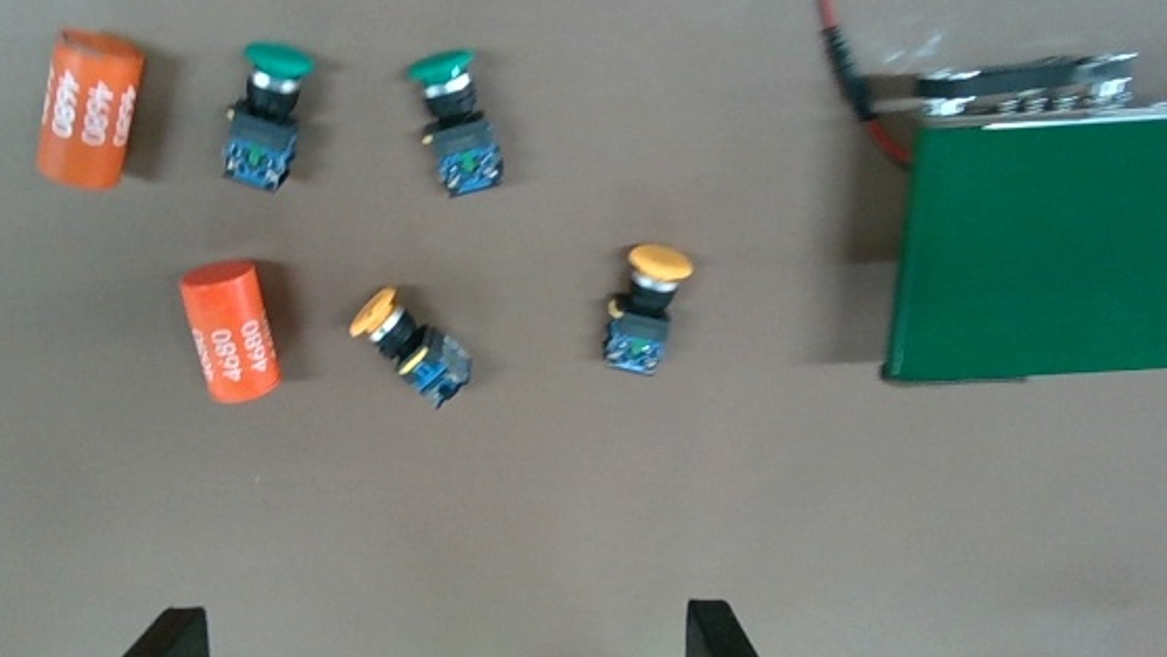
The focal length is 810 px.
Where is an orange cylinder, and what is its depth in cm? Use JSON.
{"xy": [95, 76], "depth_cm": 44.0}
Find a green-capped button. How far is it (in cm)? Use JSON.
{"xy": [440, 68], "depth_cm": 44.4}
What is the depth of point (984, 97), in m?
0.416
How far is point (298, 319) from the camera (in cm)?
54.2
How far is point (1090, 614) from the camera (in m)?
0.635
